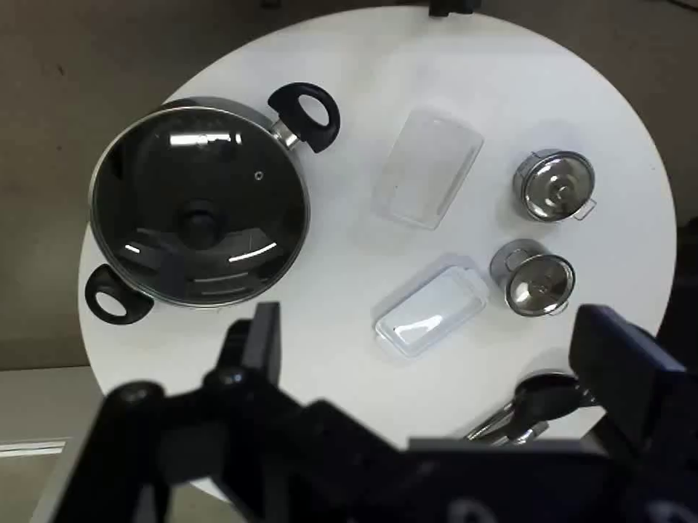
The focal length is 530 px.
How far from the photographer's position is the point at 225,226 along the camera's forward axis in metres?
0.640

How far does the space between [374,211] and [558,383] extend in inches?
17.16

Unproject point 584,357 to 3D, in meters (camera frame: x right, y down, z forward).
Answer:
(0.069, 0.028, 0.159)

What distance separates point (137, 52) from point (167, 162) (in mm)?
884

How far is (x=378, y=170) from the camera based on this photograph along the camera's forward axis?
2.361ft

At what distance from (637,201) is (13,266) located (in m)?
1.579

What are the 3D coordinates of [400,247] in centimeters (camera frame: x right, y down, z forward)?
(7.4, -2.0, 77.3)

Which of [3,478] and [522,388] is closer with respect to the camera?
[522,388]

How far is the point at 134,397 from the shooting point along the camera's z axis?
102 mm

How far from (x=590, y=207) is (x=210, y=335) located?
0.589 m

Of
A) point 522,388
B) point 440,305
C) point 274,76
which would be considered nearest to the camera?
point 274,76

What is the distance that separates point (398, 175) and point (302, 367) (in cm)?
34.1

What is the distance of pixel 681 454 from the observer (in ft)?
0.295

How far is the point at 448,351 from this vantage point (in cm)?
86.1

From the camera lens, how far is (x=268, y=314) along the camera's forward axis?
14.6 cm

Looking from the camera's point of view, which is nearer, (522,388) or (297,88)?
(297,88)

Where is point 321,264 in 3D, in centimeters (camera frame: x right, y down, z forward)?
(-4.0, 0.4, 76.9)

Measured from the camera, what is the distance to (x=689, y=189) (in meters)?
1.702

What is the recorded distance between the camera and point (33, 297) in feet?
5.148

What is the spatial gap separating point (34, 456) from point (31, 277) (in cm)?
52.1

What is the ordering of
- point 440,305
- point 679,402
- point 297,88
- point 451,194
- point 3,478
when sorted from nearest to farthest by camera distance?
point 679,402 < point 297,88 < point 451,194 < point 440,305 < point 3,478

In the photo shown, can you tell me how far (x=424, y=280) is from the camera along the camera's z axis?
0.802m

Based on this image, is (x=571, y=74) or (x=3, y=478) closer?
(x=571, y=74)
